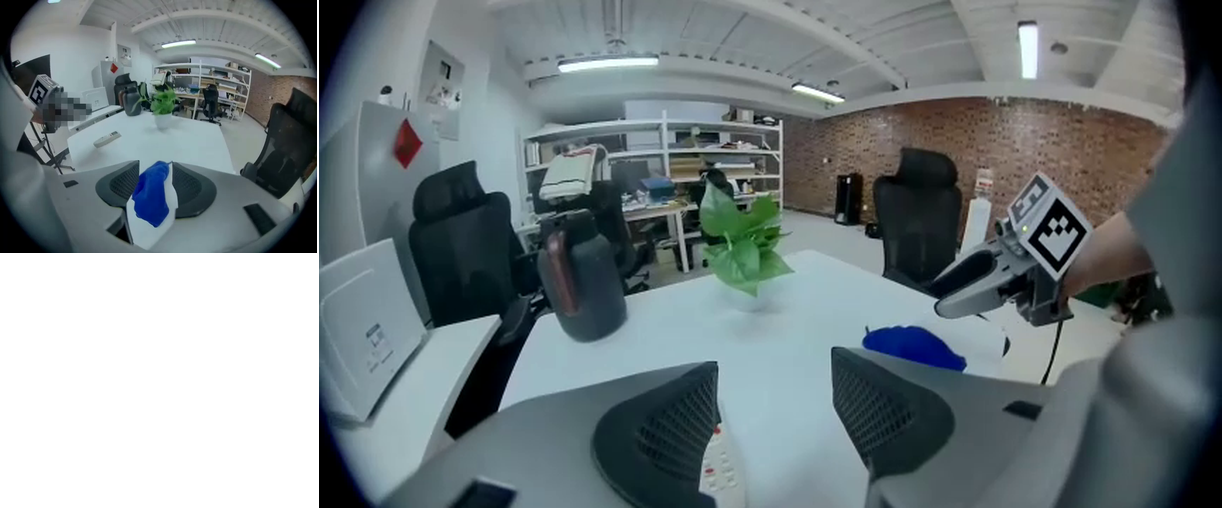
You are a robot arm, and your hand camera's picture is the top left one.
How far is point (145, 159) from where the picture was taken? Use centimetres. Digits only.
23.3
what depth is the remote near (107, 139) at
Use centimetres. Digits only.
29.3
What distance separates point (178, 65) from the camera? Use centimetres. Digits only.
233.4
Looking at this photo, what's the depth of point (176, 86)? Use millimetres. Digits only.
2432
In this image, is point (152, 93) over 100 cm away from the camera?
yes
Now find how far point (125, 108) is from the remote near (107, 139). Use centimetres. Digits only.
31.0
